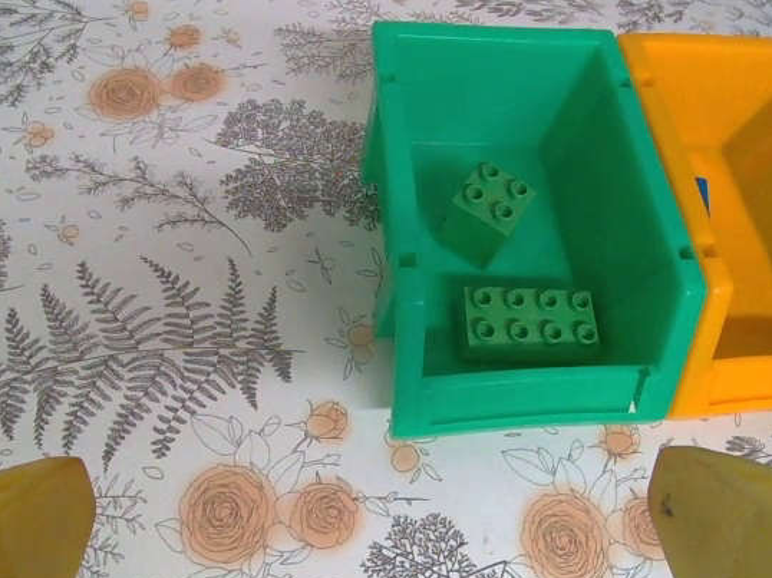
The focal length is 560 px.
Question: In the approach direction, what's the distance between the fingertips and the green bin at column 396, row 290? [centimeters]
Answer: Approximately 11.1 cm.

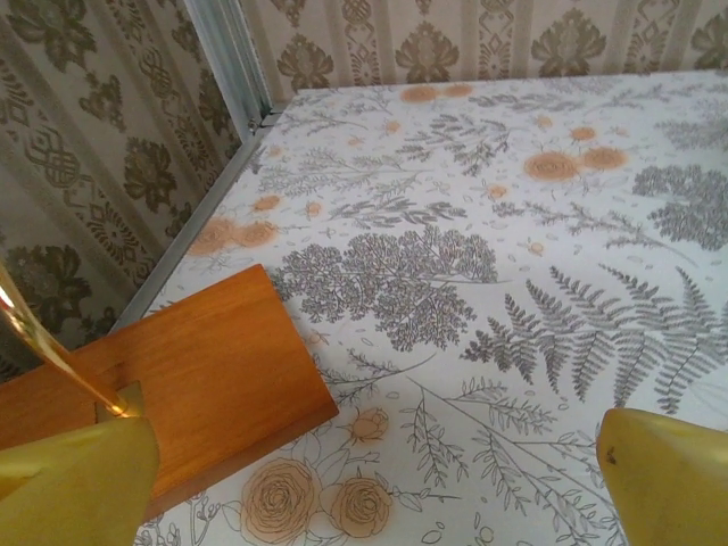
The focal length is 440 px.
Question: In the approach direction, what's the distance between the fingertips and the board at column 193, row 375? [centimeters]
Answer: Approximately 13.1 cm.

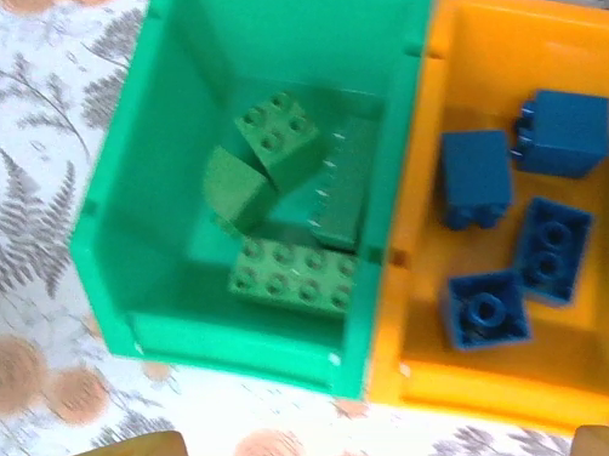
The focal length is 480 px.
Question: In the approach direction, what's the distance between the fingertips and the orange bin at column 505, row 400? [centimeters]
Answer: Approximately 9.2 cm.

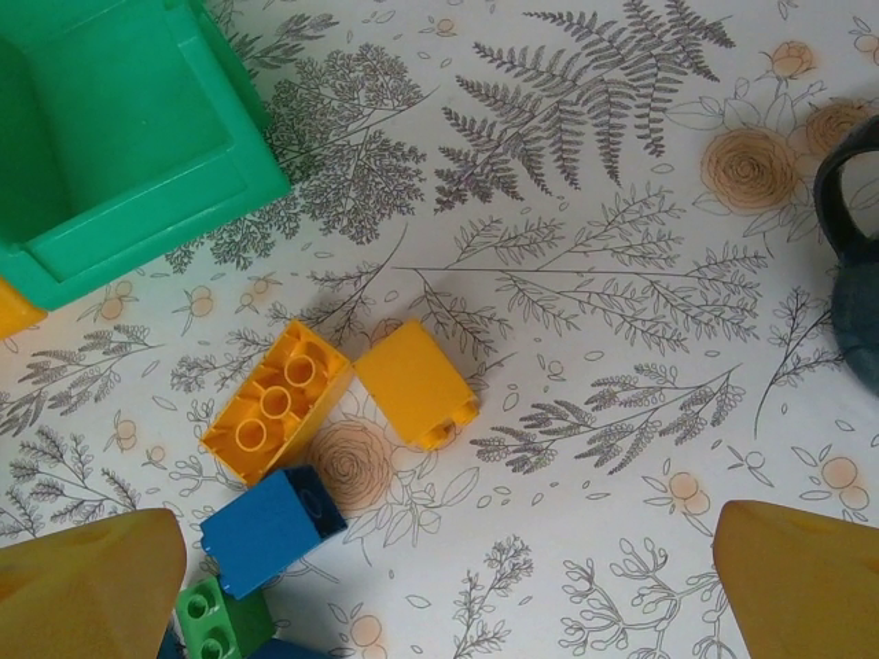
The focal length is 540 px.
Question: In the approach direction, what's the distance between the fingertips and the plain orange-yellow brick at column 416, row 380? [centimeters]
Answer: Approximately 10.4 cm.

